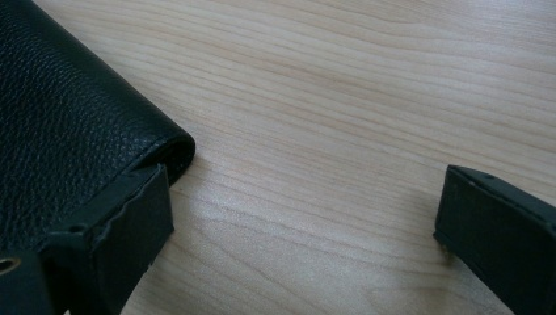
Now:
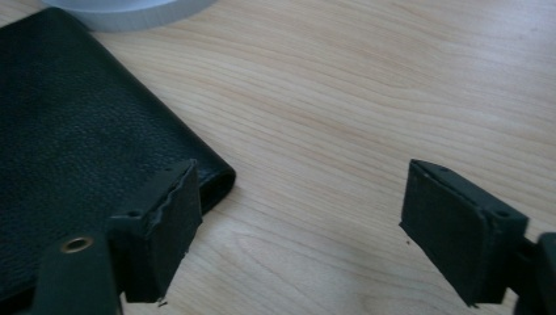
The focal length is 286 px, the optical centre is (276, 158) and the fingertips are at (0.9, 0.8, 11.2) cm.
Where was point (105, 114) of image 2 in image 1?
[11, 73]
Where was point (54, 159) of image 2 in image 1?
out of view
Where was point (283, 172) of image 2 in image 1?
[259, 136]
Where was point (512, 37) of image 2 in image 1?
out of view
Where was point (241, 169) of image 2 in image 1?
[205, 136]
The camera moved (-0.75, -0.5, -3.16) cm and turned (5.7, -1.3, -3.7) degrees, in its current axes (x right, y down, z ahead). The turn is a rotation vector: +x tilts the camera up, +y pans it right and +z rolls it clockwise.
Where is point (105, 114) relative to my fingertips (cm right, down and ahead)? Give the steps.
Same point in image 1: (11, 73)
Lens distortion: small
Without the rotation = (11, 73) rotated by (-5.7, 1.3, 3.7) degrees = (34, 89)
Disparity in x = 34 − 105 = -71 px
Pixels from centre = 34 − 276 = -242 px
Depth = (focal length × move right − pixels from centre × move ahead) / disparity = (286 × (-0.75) − (-242) × (-3.16)) / (-71) = (-214.5 − 764.72) / (-71) = -979.22 / (-71) = 13.8 cm
Right of the camera ≈ -8.4 cm
Down from the camera ≈ -2.1 cm
Offset = (right, down, depth) − fingertips = (-8.4, -2.1, 13.8) − (0.9, 0.8, 11.2) = (-9.3, -2.9, 2.6) cm
Is that point where the fingertips would close? no
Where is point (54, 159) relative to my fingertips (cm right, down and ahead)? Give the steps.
Same point in image 1: out of view, so can't triangulate
Depth ≈ 12.6 cm
Right of the camera = (x − centre x) × depth / focal length = (54 − 276) × 12.6 / 286 = -9.8 cm
Down from the camera = (y − centre y) × depth / focal length = (159 − 158) × 12.6 / 286 = 0.0 cm
Offset = (right, down, depth) − fingertips = (-9.8, 0.0, 12.6) − (0.9, 0.8, 11.2) = (-10.7, -0.8, 1.4) cm
Is that point where the fingertips would close? no
